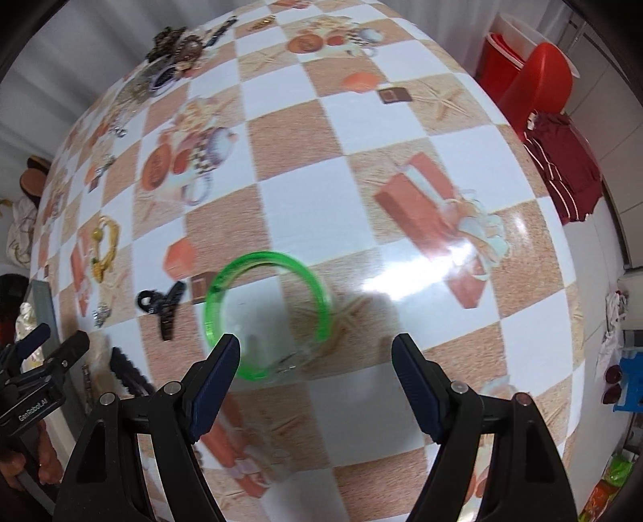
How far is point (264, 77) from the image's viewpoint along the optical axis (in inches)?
7.10

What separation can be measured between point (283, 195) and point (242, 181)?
0.114 feet

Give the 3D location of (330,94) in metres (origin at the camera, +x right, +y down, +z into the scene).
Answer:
(0.013, -0.147, 0.164)

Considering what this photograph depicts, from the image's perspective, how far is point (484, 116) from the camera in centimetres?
13.4

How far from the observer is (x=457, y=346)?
12.6 cm

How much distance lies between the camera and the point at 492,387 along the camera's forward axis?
0.116 metres

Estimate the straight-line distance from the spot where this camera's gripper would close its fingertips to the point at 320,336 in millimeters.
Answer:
12

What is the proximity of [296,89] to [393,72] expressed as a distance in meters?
0.089

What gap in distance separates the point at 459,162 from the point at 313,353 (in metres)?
0.160

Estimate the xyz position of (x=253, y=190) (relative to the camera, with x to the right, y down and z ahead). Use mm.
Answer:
(-43, -58, 161)

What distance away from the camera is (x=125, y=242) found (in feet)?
0.584

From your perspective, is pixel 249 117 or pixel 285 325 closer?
pixel 285 325

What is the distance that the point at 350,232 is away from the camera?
147mm

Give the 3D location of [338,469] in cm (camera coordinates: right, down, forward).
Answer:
(1.5, 13.0, 12.6)

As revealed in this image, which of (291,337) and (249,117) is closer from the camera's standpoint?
(291,337)

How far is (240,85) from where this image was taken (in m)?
0.184

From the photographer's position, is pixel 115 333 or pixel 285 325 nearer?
pixel 285 325

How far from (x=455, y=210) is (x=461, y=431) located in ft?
0.428

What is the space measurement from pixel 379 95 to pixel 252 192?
13.0 centimetres

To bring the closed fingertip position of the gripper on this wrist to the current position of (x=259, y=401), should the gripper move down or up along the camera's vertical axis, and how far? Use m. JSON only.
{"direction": "down", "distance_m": 0.045}

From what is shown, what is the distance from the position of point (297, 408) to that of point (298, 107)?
220 mm

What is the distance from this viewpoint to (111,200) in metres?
0.192

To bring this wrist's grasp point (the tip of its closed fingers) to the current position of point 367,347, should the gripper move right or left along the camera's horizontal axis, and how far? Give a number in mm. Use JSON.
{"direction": "right", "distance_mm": 29}

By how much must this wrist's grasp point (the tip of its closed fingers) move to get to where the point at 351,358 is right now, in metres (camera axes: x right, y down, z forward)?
(0.020, 0.012, 0.007)

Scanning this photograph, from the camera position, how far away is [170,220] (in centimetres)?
17.1
